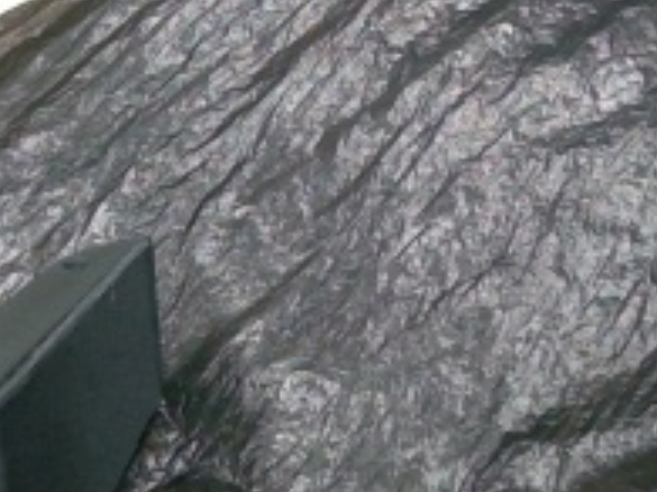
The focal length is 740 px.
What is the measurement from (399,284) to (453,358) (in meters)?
0.014

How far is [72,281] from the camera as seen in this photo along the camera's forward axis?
7.9 centimetres

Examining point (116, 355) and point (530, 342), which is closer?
point (116, 355)

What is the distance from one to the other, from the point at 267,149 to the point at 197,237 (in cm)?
1.9

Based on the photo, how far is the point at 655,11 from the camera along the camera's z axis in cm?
12.7

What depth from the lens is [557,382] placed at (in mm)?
101

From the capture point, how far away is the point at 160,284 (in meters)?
0.114

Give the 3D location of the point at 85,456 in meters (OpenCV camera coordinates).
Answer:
(-0.024, 0.021, 0.075)

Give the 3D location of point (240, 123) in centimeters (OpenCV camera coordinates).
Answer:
(-1.4, -2.1, 12.4)

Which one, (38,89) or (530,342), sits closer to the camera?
(530,342)

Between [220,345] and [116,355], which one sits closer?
[116,355]

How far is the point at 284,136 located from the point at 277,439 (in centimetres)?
4.9

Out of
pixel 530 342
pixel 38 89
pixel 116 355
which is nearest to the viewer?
pixel 116 355

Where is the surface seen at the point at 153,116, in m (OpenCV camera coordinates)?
(-0.029, -0.022, 0.125)

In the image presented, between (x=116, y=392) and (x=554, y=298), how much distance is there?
0.205 feet

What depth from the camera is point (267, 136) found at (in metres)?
0.123

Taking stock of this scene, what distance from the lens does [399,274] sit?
4.35 inches

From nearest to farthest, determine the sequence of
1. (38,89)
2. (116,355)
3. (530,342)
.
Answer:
(116,355) → (530,342) → (38,89)

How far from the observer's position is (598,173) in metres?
0.114

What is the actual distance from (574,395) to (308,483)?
3.8 cm

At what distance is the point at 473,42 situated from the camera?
0.127m

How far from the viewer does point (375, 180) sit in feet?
0.387
